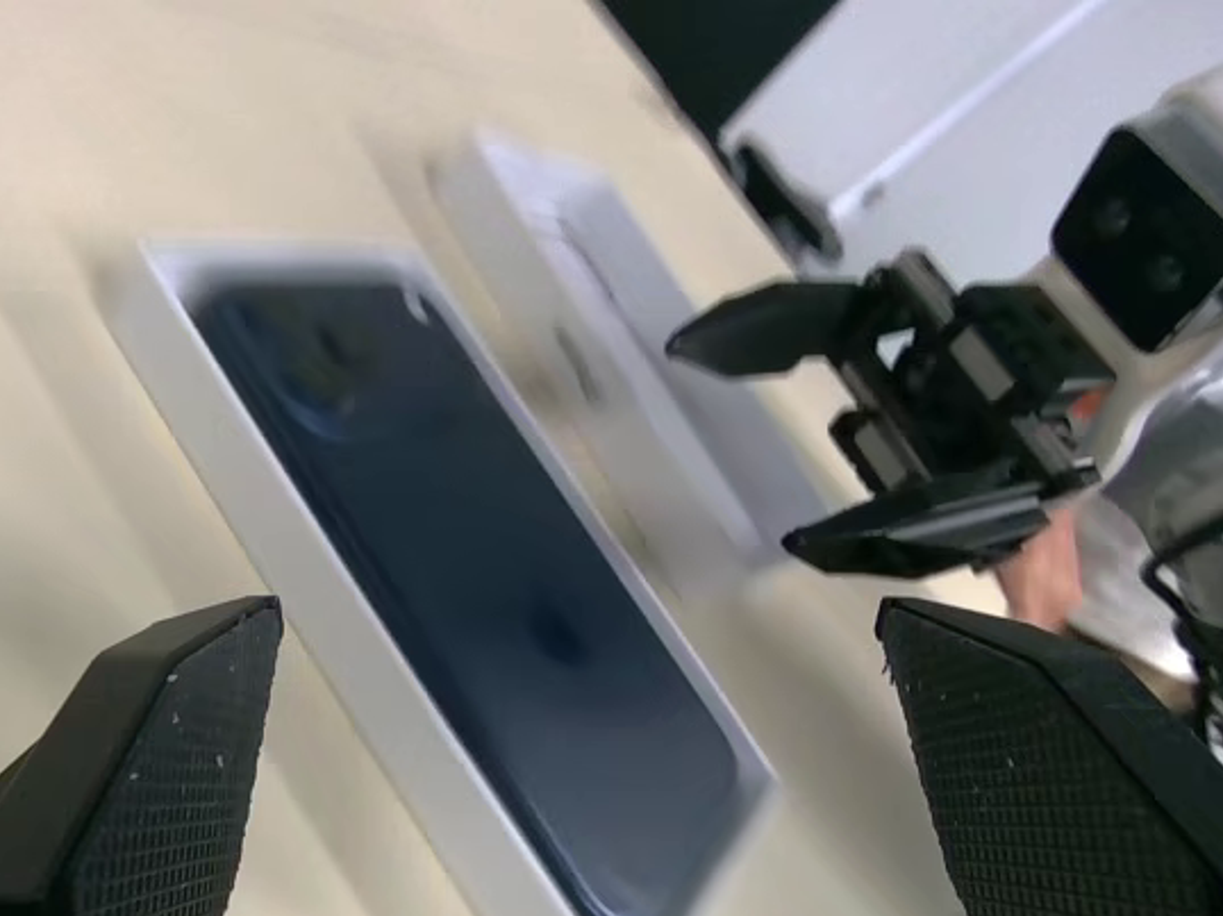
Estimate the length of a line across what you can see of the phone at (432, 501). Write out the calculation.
True size ~ 15.9 cm
Endpoints: (284, 284), (694, 885)
Size in the image = sqrt((694 - 284)**2 + (885 - 284)**2) = 728 px
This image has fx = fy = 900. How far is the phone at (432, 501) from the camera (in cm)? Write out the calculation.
Depth = focal length * true size / size in the image = 900 * 15.9 / 728 = 19.7 cm
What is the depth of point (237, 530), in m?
0.173
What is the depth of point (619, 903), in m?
0.173
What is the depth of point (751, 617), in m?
0.309
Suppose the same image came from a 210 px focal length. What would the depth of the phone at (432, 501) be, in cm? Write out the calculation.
Depth = focal length * true size / size in the image = 210 * 15.9 / 728 = 4.6 cm
